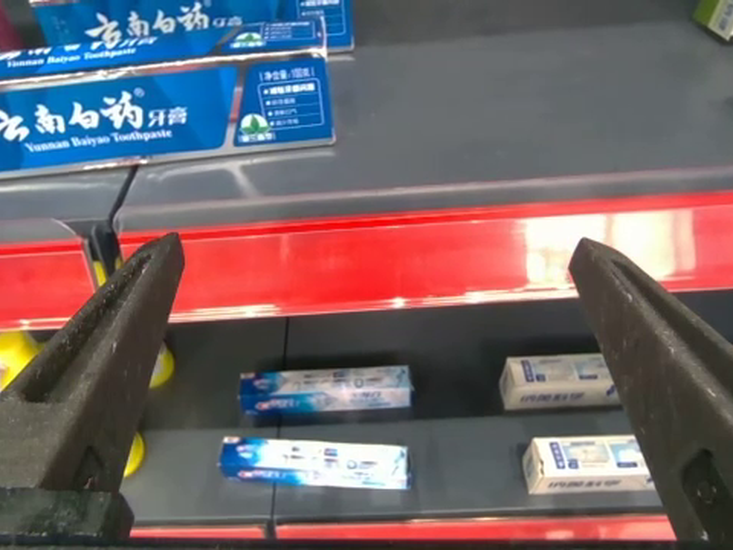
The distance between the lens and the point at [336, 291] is 21.1 cm.
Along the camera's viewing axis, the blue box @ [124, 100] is 20.9 cm out.
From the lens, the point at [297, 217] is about 20.6 cm away.
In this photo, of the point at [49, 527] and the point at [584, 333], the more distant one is the point at [584, 333].
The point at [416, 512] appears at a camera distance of 52.7 cm.
